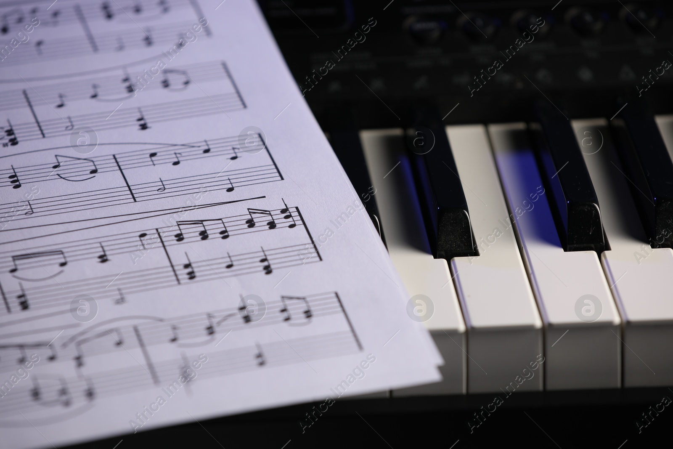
How wide must the gripper open to fit around the white piano key near column 493, row 276 (cm)? Roughly is fine.
=> 2 centimetres
please estimate depth for the white piano key near column 493, row 276
1. 18 centimetres
2. 11 centimetres
3. 29 centimetres
=> 3.
Say the depth of the black piano key near column 440, row 190.
1. 59 centimetres
2. 114 centimetres
3. 221 centimetres
4. 30 centimetres
=> 4.
